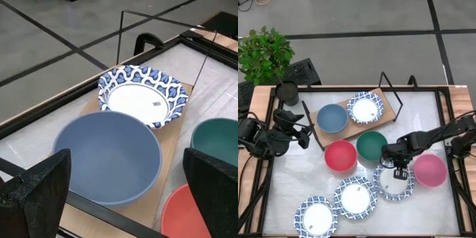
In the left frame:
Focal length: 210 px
For the blue bowl near (107, 155), what's the left/right correction for the gripper? A rough figure will do. Don't use digits.
left: one centimetre

Is the blue bowl near (107, 155) still farther away than 10 centimetres along the line the tool tip is pointing? Answer yes or no.
yes

